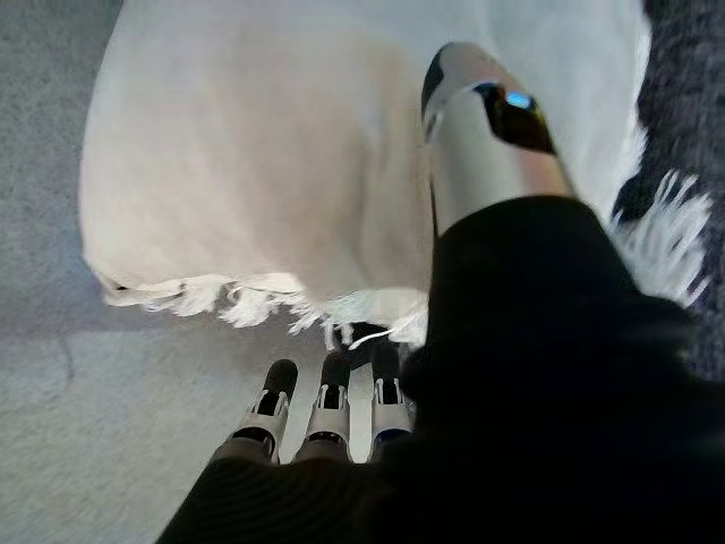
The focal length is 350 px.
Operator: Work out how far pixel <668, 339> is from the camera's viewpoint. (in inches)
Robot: Roughly 1.6 in from the viewpoint.
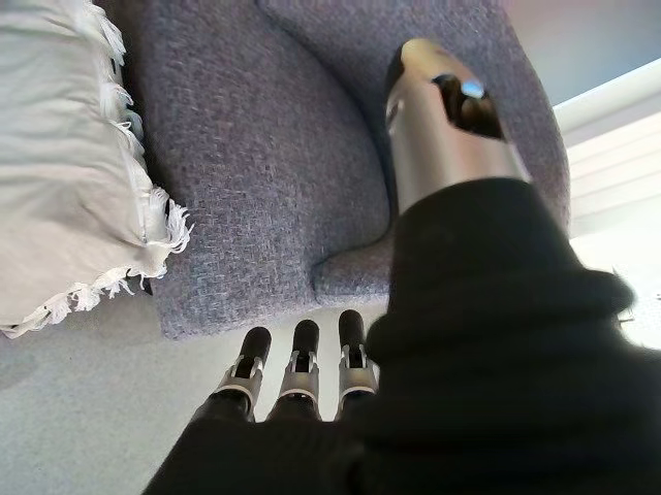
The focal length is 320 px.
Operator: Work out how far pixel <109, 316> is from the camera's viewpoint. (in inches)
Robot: Roughly 25.3 in from the viewpoint.
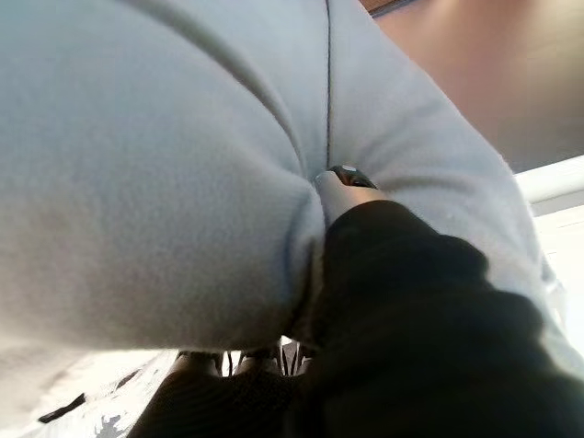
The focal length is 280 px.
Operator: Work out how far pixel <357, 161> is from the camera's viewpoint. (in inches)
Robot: Roughly 4.1 in from the viewpoint.
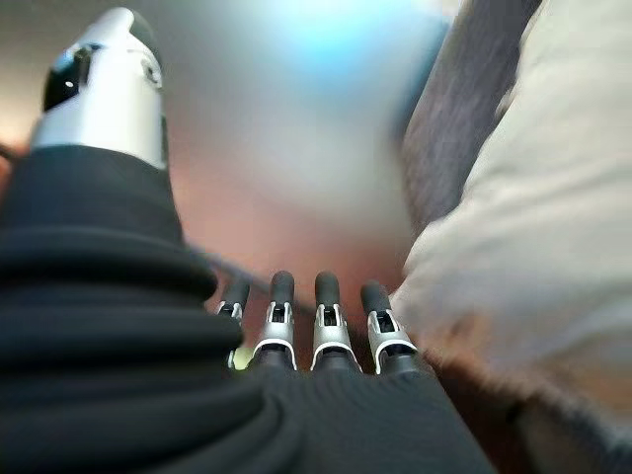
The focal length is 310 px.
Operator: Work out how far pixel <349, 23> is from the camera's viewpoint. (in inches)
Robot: Roughly 27.4 in from the viewpoint.
